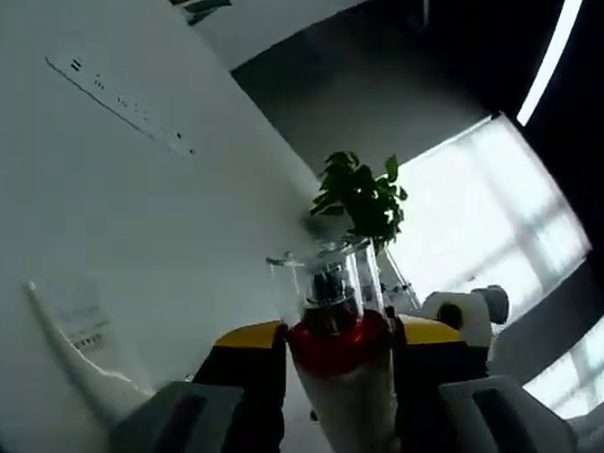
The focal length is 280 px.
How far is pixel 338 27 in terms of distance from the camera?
3005 mm

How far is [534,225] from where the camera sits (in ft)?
6.229

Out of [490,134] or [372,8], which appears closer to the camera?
[490,134]

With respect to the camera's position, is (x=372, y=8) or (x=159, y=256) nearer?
(x=159, y=256)

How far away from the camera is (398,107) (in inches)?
99.66

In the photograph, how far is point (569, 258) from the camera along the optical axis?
5.502 ft

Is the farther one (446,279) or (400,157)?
(400,157)

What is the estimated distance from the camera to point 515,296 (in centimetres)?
187.8

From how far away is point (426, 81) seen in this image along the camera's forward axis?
2.483 meters

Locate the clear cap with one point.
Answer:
[325,279]

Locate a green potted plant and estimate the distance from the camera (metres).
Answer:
(361, 195), 0.862 metres

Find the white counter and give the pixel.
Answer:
(77, 208)

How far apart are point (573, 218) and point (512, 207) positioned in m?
0.770

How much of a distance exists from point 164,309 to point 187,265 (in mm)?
69

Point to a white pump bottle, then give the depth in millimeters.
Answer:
(344,409), 98 millimeters

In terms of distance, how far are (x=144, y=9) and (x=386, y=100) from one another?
2683 mm

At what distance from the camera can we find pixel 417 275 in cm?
226.9

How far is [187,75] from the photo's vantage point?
493mm

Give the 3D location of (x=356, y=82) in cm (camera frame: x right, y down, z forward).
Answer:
(58.1, -160.9, 273.6)

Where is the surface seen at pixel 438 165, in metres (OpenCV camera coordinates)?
(1.301, -0.570, 2.360)

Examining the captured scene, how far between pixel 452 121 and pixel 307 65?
74.04 inches

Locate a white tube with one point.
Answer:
(69, 339)
